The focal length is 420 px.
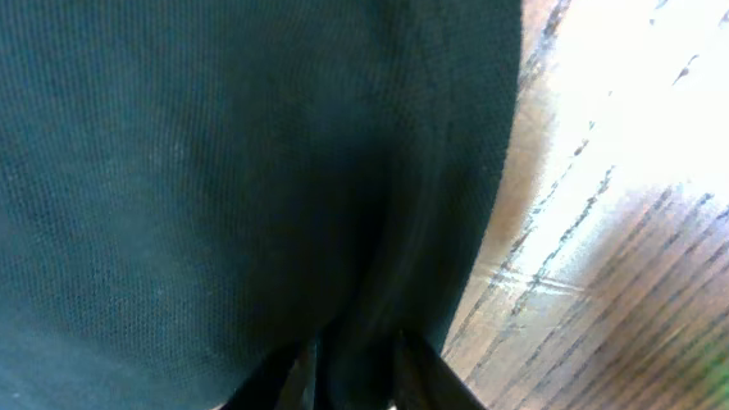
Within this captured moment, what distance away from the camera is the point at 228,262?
0.266 ft

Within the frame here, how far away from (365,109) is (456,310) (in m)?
0.05

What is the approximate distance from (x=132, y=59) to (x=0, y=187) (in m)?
0.04

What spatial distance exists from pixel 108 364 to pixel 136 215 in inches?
1.58

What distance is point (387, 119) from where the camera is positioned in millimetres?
68

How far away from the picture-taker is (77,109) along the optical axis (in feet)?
0.22

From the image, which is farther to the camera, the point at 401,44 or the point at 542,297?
the point at 542,297

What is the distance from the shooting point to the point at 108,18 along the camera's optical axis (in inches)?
2.39

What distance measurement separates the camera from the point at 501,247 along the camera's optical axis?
8.1 cm

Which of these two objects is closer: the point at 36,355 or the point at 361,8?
the point at 361,8

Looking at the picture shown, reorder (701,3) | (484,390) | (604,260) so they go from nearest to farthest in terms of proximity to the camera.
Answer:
(701,3) < (604,260) < (484,390)

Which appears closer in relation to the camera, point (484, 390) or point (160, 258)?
point (160, 258)

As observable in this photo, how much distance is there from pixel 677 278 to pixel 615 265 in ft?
0.04

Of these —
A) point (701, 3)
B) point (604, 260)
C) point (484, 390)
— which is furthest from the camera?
point (484, 390)

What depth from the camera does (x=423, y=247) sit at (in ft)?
0.26

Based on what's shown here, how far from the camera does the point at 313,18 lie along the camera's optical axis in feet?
0.20

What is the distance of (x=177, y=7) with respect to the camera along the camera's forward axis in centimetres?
6.0

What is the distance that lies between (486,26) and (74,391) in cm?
11.8

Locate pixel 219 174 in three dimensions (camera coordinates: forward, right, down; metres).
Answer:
(0.073, -0.026, -0.005)

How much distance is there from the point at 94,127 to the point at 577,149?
0.266ft

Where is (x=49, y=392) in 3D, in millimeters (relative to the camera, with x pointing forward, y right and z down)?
(98, -76, 45)

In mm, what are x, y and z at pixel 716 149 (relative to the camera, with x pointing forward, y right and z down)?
(67, 56, -9)

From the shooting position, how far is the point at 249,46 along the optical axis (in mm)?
64
